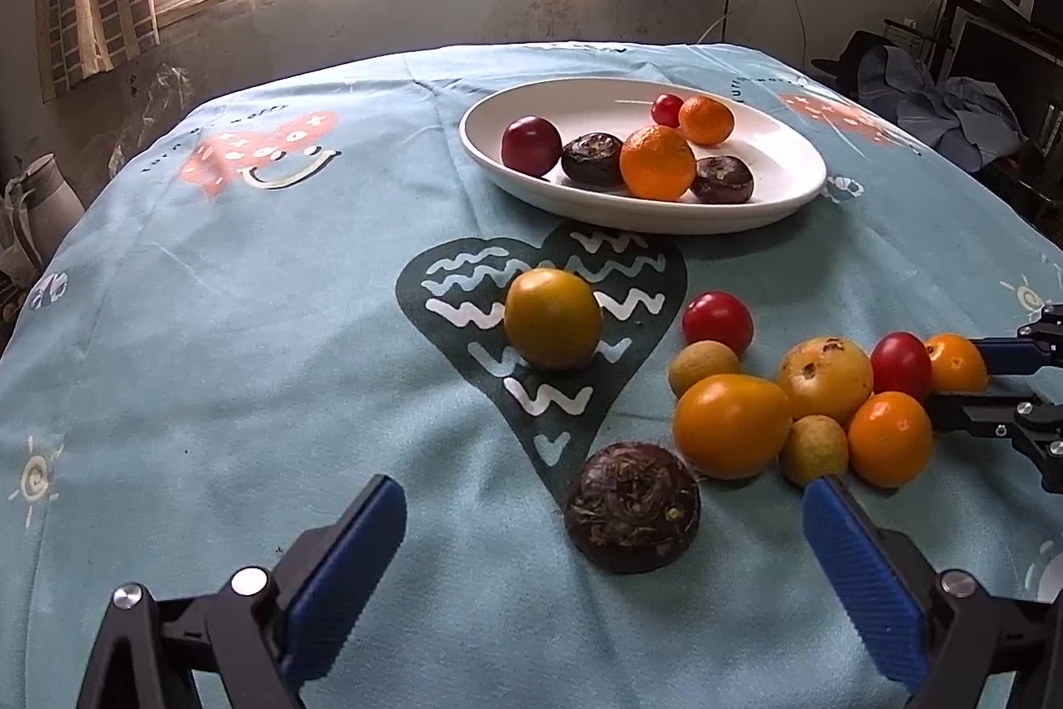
(1) Verify: width of the dark brown wrinkled fruit at 635,501 > 5.7 centimetres? Yes or no?
Solution: No.
(2) Camera distance of the yellow-green fruit at 699,361? Reply in plain English.
Solution: About 18.6 centimetres.
(3) Who's closer to the camera, the cherry tomato at 713,317 or the dark brown wrinkled fruit at 635,501? Reply in plain English.
Solution: The dark brown wrinkled fruit is in front.
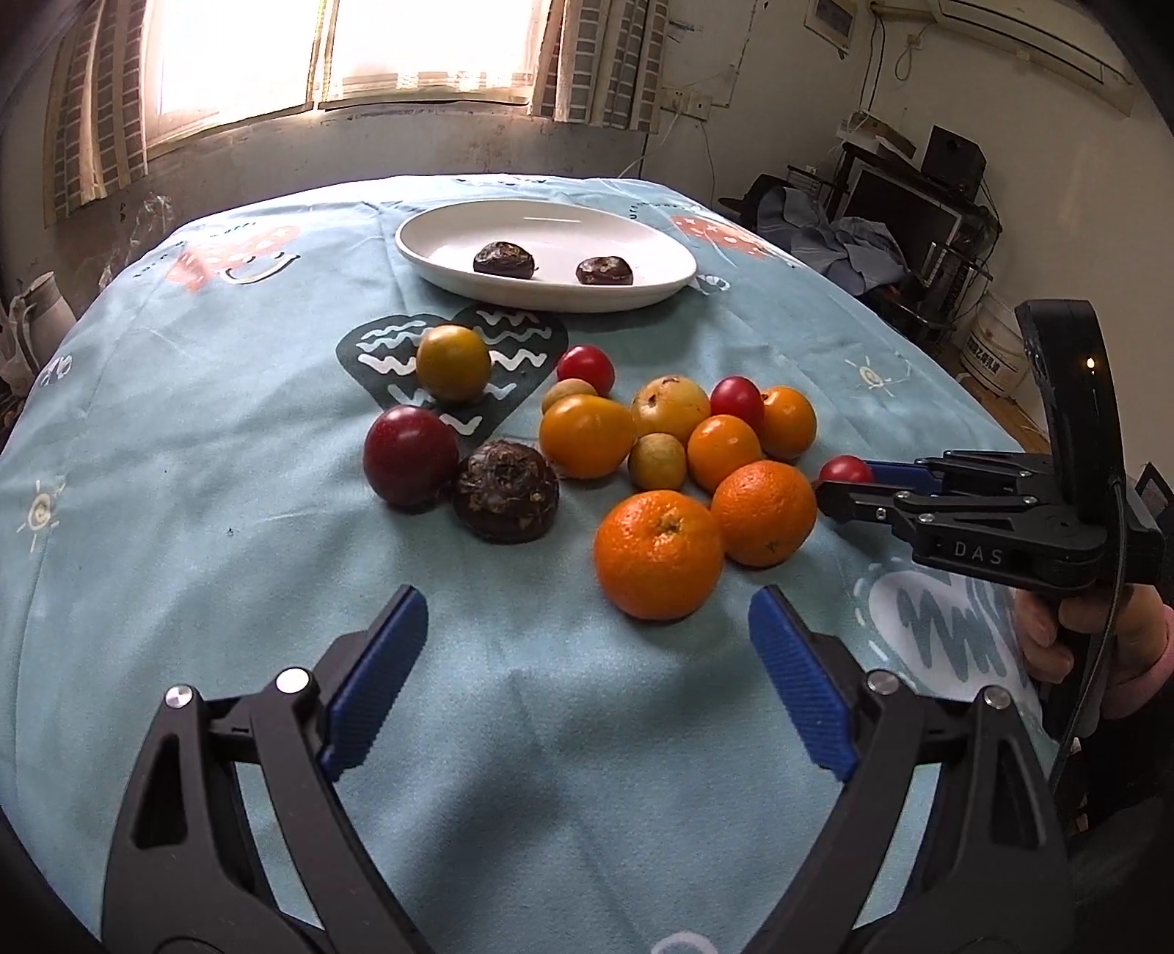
(4) Camera distance of the small red tomato at 585,362? Reply in plain English.
Solution: About 23.0 centimetres.
(5) Who's closer to the camera, the white plate or the light blue cloth at 577,776? Reply in plain English.
Solution: The light blue cloth is in front.
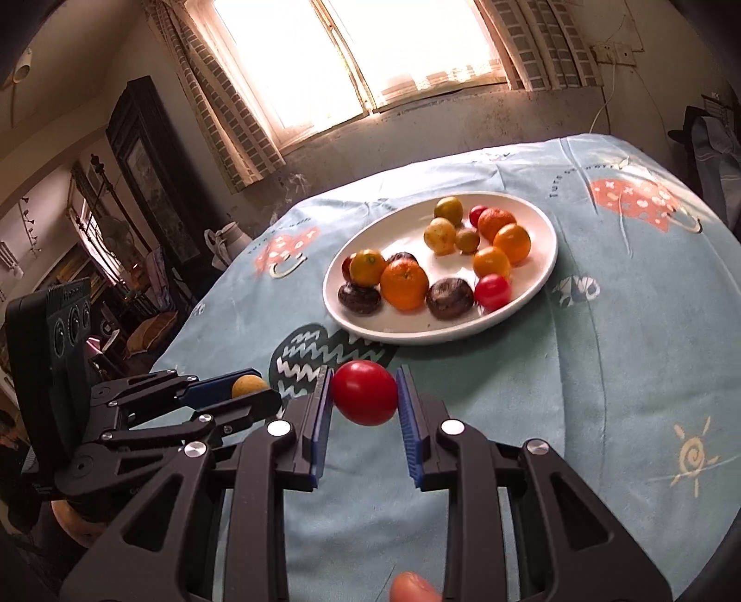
(6) Camera distance of the red tomato at 364,391? Reply in plain English.
Solution: About 11.0 centimetres.
(7) Who's closer to the camera, the white oval plate or the large orange at 405,283? Reply in plain English.
Solution: The large orange is in front.
